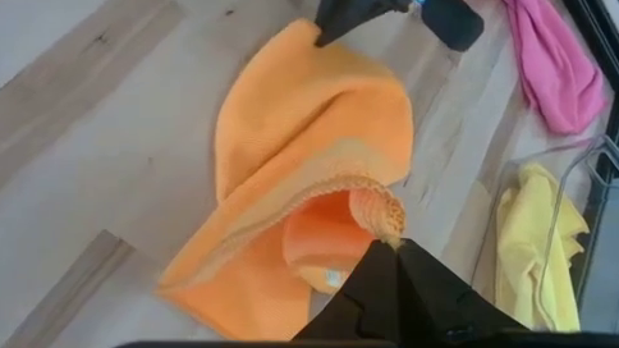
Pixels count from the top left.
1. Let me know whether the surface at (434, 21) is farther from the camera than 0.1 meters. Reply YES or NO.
YES
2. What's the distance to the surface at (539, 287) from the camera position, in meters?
0.385 meters
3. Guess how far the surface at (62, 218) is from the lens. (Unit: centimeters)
25.4 centimeters
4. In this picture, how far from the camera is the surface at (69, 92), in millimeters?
264 millimeters
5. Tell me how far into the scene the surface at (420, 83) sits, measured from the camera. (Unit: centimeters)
42.5 centimeters
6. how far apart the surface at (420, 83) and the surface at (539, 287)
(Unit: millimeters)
236 millimeters
